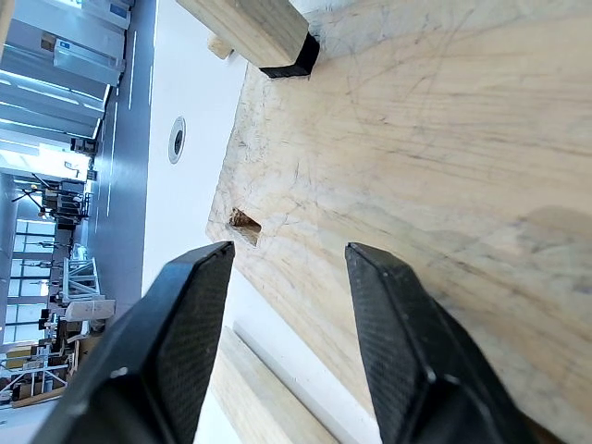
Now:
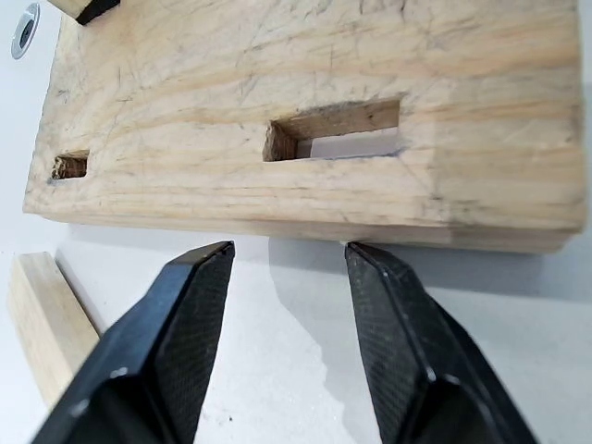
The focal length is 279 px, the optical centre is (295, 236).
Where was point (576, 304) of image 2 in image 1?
out of view
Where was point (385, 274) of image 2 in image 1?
on the gripper
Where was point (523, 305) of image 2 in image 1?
out of view
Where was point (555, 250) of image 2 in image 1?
out of view
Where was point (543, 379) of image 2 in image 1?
out of view
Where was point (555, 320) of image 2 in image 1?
out of view
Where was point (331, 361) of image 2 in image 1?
out of view
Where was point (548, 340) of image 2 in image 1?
out of view
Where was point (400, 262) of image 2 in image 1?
on the gripper
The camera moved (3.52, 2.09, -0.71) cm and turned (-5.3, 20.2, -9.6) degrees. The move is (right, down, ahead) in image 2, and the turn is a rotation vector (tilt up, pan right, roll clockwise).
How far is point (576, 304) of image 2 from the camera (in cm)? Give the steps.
In image 1: out of view, so can't triangulate
Depth ≈ 7.6 cm
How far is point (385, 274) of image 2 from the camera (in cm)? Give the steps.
In image 1: it moves with the camera, so can't triangulate
Depth ≈ 6.6 cm
